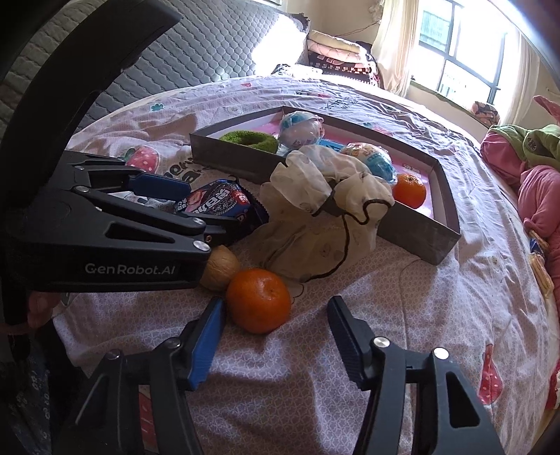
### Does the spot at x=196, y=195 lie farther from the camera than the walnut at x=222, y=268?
yes

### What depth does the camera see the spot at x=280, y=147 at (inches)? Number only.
9.7

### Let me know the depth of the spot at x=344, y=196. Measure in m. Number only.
0.122

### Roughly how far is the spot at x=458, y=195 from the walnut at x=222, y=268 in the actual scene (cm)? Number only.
36.4

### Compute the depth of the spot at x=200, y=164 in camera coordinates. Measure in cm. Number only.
23.4

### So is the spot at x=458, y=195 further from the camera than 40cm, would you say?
no

